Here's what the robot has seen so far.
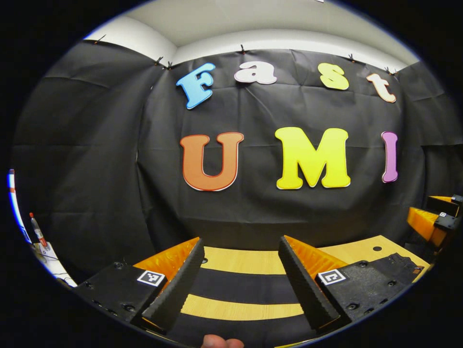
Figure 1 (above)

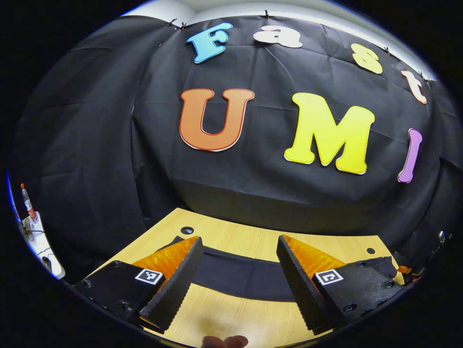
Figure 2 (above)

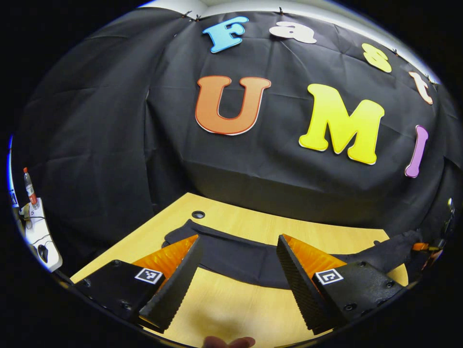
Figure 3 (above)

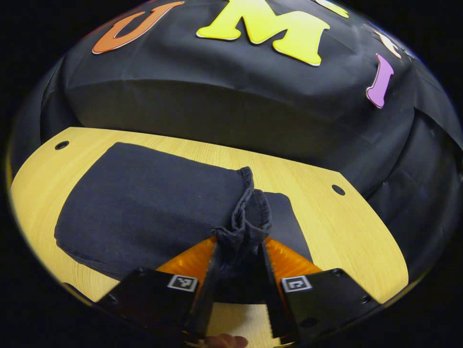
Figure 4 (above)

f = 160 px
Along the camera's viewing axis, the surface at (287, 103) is 33 cm out.
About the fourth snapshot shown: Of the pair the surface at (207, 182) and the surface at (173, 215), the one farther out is the surface at (207, 182).
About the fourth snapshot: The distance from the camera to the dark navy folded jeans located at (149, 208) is 18 cm.
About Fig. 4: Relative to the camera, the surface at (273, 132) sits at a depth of 40 cm.
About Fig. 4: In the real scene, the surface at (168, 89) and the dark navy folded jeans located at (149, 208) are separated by 32 cm, point to point.
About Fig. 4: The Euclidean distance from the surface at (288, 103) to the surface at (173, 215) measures 37 cm.
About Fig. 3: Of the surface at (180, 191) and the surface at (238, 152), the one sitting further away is the surface at (180, 191).
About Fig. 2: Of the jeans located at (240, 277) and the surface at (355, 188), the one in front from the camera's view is the jeans located at (240, 277).
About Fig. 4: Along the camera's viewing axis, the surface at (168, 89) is 30 cm out.
